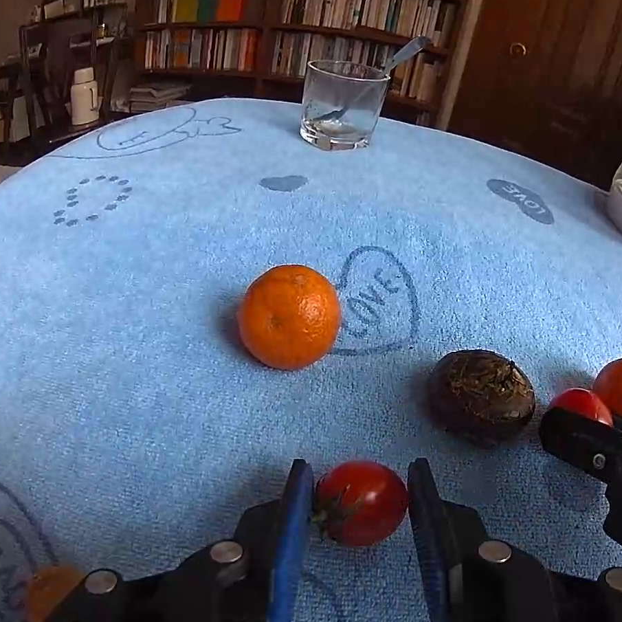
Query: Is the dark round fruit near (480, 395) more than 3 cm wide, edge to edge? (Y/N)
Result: Y.
